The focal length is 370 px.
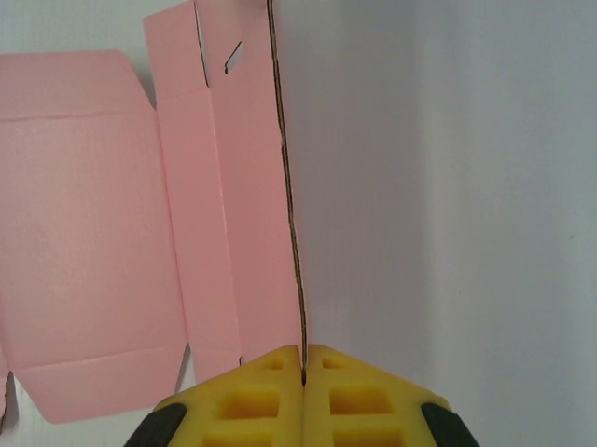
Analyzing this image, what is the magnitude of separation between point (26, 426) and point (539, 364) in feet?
1.12

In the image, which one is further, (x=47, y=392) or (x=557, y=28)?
(x=557, y=28)

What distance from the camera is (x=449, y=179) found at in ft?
0.87

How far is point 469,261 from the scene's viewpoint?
26.7 cm

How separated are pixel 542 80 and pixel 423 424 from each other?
32.2cm

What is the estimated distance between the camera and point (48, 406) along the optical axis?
0.652ft

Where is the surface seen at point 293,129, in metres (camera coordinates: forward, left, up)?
(0.244, 0.005, 0.063)

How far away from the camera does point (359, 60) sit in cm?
25.6

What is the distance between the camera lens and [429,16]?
0.882 ft

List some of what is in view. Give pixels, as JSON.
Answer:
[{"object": "paper box", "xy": [85, 234]}]

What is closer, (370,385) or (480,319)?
(370,385)

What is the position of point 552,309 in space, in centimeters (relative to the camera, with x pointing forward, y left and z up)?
(28.0, -19.6, -6.7)

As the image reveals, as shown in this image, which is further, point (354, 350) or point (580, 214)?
point (580, 214)

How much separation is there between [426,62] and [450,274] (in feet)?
0.51

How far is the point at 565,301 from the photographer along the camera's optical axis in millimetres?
282

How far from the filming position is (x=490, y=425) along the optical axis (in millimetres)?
265

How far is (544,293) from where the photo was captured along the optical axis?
0.28 meters

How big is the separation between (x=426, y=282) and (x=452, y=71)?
0.521ft
